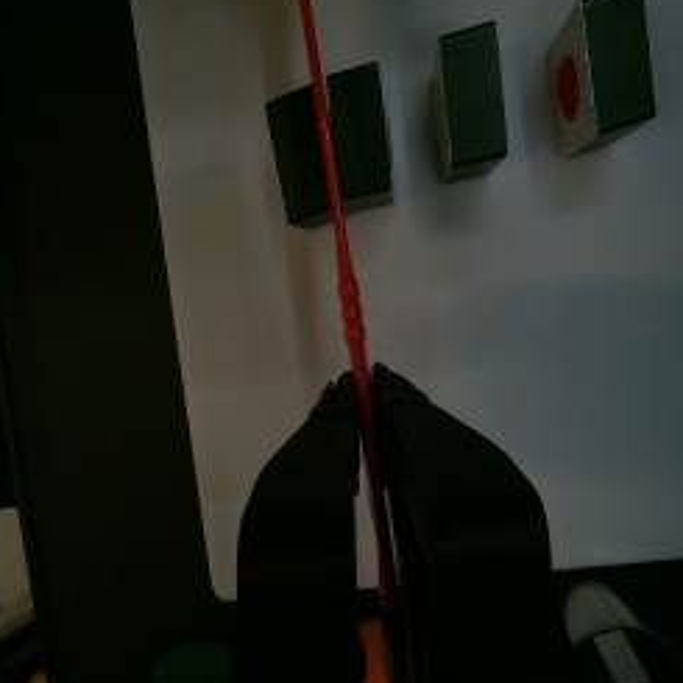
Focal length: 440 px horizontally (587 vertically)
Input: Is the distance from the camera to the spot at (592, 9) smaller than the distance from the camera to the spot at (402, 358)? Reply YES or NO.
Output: YES
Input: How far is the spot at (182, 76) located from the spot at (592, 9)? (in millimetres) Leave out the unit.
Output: 163
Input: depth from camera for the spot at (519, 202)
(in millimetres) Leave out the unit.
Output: 180
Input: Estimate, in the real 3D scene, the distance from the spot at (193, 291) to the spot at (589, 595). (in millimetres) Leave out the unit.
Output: 204
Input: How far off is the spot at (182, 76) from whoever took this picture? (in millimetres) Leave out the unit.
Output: 194
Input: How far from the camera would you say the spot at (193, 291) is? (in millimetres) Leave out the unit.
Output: 203
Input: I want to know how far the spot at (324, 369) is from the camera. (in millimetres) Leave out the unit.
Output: 198
